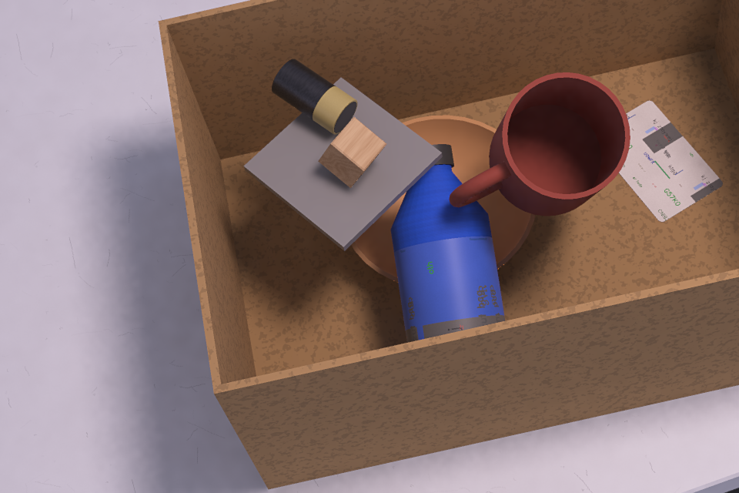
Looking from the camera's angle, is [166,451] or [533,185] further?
[166,451]

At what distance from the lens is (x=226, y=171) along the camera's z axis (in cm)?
106.4

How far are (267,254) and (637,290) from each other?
25.8cm

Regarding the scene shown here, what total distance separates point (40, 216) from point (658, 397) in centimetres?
46.3

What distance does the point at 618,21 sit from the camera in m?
1.01

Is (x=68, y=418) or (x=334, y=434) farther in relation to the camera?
(x=68, y=418)

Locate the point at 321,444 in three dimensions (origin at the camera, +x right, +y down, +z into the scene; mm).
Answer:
(-30, 123, 900)

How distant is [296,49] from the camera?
0.97 metres

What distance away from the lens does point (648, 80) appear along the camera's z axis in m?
1.06

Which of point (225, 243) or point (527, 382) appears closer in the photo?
point (527, 382)

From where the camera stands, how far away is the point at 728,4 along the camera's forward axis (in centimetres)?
99.9

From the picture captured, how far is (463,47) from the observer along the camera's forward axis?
39.52 inches

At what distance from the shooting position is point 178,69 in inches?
36.69

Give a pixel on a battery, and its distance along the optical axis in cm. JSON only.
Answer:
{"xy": [314, 96], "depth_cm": 91.3}

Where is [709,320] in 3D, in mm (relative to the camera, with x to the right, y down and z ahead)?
(197, 43, 843)

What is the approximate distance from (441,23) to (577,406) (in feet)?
0.88

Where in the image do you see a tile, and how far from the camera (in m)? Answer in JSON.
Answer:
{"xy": [325, 190], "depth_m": 0.912}

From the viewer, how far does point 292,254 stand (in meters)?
1.03

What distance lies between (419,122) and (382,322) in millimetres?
144
